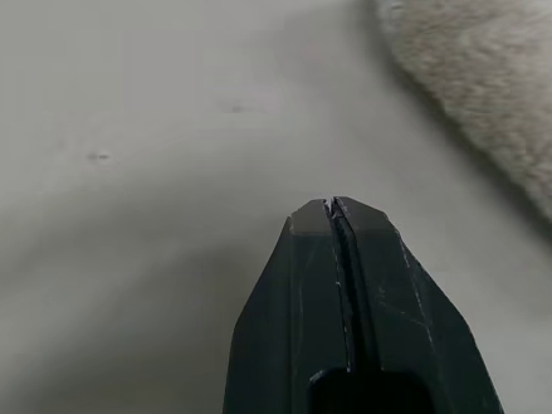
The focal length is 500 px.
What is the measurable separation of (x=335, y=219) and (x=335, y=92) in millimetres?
68

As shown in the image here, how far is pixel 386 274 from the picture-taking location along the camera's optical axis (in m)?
0.069

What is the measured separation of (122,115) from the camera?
0.478 ft

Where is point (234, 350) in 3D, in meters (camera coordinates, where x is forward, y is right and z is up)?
(0.063, -0.005, -0.018)

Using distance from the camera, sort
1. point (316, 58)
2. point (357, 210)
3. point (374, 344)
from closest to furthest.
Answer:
point (374, 344) → point (357, 210) → point (316, 58)

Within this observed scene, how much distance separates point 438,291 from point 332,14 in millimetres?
124

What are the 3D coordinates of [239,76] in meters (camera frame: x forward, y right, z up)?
(0.152, -0.011, 0.041)

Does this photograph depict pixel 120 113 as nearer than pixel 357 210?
No

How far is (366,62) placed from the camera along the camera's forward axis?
148mm

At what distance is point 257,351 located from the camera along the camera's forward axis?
62mm

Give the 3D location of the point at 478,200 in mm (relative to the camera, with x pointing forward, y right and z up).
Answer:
(117, 48, 2)

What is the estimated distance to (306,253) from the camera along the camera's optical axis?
7.4cm

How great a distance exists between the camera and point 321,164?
0.130m

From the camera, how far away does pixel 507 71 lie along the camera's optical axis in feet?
0.369

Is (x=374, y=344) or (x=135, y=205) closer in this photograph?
(x=374, y=344)

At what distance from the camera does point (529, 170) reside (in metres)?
0.114

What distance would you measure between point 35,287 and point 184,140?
0.173 feet

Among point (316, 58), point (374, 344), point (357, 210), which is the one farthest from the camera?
point (316, 58)

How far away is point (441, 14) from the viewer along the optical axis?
121mm

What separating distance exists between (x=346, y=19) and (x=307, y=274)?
0.119 meters

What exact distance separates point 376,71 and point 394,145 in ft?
0.095

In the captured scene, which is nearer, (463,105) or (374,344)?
(374,344)
